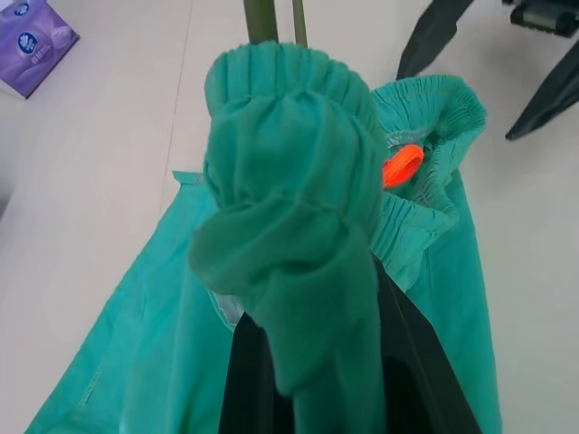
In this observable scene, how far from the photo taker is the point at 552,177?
193 millimetres

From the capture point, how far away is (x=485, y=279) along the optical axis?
18.2 centimetres

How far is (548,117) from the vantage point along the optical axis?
177 millimetres

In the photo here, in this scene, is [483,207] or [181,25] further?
[181,25]

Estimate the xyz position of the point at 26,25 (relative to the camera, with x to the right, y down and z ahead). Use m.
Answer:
(-0.356, -0.265, 0.474)

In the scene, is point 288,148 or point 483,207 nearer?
point 288,148

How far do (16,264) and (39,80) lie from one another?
304mm

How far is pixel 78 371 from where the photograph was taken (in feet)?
0.75

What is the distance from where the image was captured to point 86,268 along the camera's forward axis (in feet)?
0.96

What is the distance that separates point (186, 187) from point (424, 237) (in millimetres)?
192

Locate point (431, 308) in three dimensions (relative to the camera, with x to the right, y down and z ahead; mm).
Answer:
(71, 44, 177)

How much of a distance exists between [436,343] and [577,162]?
7.41 inches

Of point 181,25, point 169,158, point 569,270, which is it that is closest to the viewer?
point 569,270

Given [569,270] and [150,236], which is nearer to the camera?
[569,270]

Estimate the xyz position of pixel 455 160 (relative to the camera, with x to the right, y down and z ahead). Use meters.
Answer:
(0.082, -0.030, 0.175)

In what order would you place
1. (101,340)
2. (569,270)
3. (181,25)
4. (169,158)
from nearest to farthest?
(569,270)
(101,340)
(169,158)
(181,25)

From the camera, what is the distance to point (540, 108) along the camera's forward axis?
0.565 feet

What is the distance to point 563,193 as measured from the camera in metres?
0.19

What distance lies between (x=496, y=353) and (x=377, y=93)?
139 millimetres

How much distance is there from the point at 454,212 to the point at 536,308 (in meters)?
0.06

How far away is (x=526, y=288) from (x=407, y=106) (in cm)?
10.8

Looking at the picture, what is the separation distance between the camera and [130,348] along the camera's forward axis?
0.22 m

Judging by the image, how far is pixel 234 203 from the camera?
65mm
